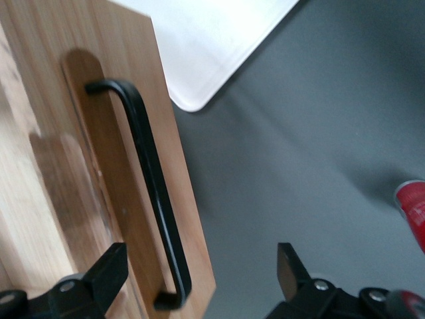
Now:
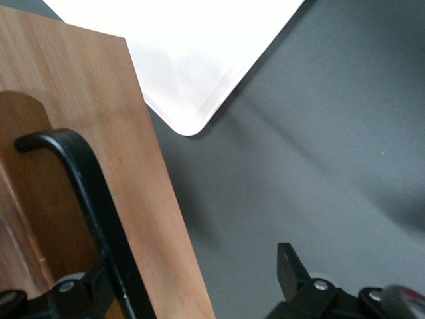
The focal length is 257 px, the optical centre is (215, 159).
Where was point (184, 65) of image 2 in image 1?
[190, 48]
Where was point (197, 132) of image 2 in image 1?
[199, 109]
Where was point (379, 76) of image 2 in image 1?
[357, 67]
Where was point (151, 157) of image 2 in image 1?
[167, 120]
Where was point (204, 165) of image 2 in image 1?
[202, 140]
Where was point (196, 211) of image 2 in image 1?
[193, 181]
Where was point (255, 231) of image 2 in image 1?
[245, 200]
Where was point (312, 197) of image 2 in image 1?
[296, 170]
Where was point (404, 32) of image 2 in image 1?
[379, 31]
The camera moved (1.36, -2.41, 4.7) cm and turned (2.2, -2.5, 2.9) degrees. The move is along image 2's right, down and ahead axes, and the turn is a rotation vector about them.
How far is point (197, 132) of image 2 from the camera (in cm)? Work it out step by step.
Same point in image 1: (199, 109)
Lens distortion: small
Corrected for the turn = (199, 109) rotated by (-2.2, 2.5, -2.9) degrees = (208, 120)
Parallax in y = 120 − 132 = -12 px
Pixels from centre = 120 − 159 = -39 px
Depth = (focal length × move down − pixels from centre × move ahead) ÷ parallax = (257 × (-2.41) − (-39) × 4.7) ÷ (-12) = (-619.37 − (-183.3)) ÷ (-12) = -436.07 ÷ (-12) = 36.3 cm
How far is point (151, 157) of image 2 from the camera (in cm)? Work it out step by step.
Same point in image 1: (167, 120)
Lens distortion: small
Corrected for the turn = (167, 120) rotated by (-2.2, 2.5, -2.9) degrees = (177, 132)
Parallax in x = 177 − 151 = 26 px
Pixels from centre = 177 − 215 = -38 px
Depth = (focal length × move right − pixels from centre × move ahead) ÷ parallax = (257 × 1.36 − (-38) × 4.7) ÷ 26 = (349.52 − (-178.6)) ÷ 26 = 528.12 ÷ 26 = 20.3 cm
